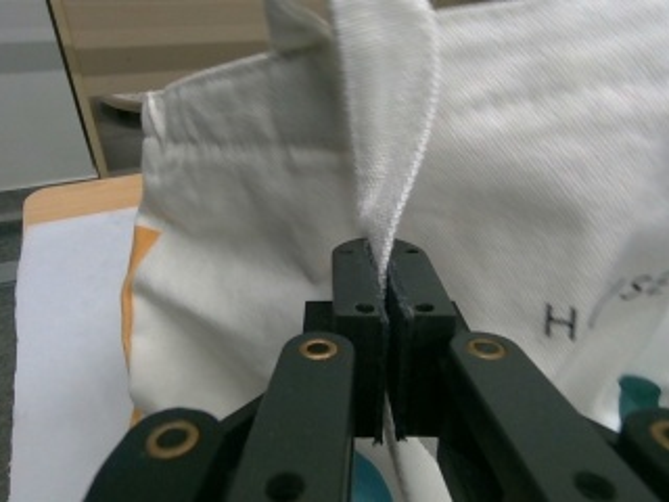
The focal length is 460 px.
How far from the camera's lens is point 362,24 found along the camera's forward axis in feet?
0.326

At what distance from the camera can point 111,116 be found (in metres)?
1.901

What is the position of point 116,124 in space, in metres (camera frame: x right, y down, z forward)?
(-0.905, -0.524, 1.855)

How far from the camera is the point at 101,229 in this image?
416 millimetres

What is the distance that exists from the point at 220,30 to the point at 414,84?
4.795ft

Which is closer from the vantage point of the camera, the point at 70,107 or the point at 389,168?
the point at 389,168

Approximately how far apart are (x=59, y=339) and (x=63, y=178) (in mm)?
1293

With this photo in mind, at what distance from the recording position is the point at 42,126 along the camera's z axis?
1.274 metres

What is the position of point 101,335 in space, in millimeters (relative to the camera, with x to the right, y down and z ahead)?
(-168, 61, 323)

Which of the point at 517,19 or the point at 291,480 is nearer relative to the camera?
the point at 291,480

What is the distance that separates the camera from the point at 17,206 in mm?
1371

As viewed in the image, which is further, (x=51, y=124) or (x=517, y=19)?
(x=51, y=124)

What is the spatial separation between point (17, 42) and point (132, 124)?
737 mm

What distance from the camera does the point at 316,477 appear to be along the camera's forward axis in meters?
0.049

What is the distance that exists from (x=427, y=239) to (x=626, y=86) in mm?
68

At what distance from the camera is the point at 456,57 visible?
12.0cm

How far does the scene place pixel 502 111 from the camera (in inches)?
4.82

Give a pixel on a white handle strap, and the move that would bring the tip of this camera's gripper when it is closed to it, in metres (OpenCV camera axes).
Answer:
(389, 126), offset (0.005, -0.035, -0.012)
